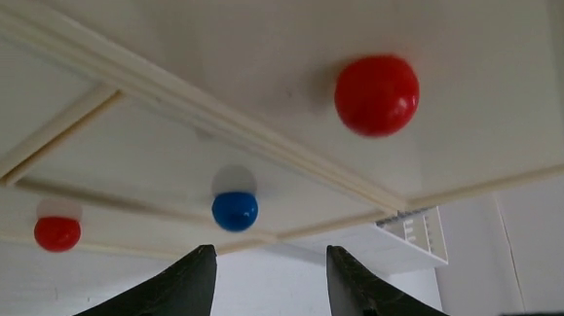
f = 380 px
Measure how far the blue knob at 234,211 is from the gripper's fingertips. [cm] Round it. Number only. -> 2
